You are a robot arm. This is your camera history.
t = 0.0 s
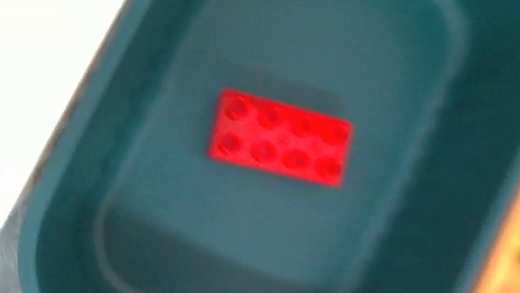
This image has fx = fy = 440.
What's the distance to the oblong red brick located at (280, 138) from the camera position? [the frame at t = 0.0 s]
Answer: 20.0 centimeters
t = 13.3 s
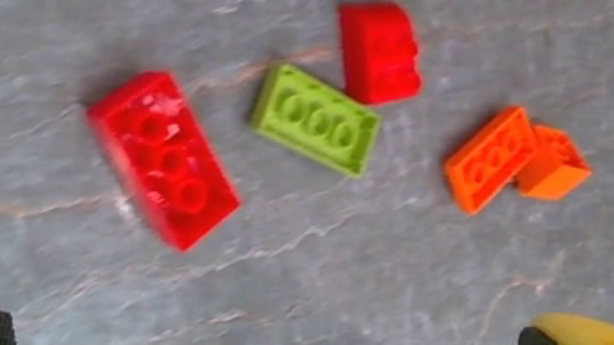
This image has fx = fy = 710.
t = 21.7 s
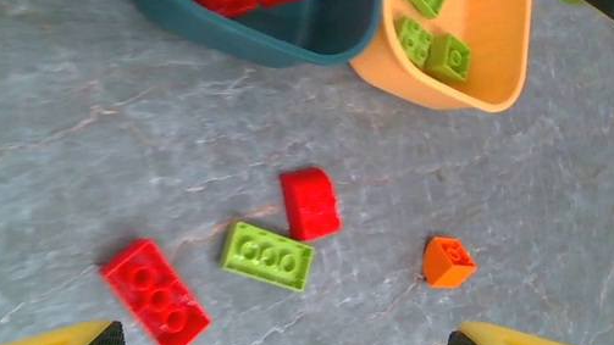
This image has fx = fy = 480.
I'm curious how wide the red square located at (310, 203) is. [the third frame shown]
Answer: 3.7 centimeters
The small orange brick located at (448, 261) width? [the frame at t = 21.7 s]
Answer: 4.3 centimeters
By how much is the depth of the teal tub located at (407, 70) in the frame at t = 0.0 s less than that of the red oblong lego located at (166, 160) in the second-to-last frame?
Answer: 3.8 centimeters
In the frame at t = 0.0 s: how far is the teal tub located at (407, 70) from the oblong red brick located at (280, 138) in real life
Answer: 8.9 centimeters
